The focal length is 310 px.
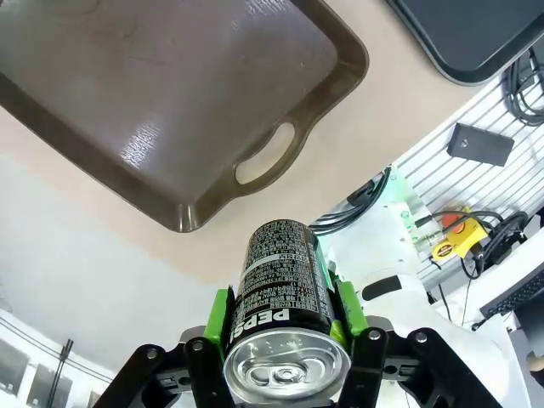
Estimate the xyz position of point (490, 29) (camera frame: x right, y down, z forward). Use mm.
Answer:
(228, -204, 225)

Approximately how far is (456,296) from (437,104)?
25.97 inches

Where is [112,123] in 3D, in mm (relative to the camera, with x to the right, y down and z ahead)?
(-177, -103, 285)

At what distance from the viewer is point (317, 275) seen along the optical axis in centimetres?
13.3

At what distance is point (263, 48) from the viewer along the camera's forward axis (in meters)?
0.249

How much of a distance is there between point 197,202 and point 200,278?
150 millimetres

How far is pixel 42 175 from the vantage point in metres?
0.318

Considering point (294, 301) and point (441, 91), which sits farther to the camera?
point (441, 91)

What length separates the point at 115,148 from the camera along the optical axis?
0.999 ft

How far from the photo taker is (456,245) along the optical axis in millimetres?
555

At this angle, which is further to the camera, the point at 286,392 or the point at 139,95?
the point at 139,95

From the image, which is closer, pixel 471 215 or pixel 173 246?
pixel 173 246

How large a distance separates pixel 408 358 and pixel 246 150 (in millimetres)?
270

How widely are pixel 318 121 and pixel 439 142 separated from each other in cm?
31.9

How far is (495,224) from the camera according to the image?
0.600m

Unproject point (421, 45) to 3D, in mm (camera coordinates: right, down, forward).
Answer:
(139, -170, 243)

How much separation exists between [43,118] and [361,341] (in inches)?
14.64

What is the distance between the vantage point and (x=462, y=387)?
69 mm

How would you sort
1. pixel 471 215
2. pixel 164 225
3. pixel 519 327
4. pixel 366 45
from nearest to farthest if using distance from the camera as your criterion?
pixel 366 45
pixel 164 225
pixel 471 215
pixel 519 327

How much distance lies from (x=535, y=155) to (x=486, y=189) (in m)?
0.154

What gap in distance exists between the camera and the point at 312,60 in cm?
25.9

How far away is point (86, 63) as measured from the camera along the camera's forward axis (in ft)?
0.778

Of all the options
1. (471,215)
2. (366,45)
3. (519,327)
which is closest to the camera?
(366,45)
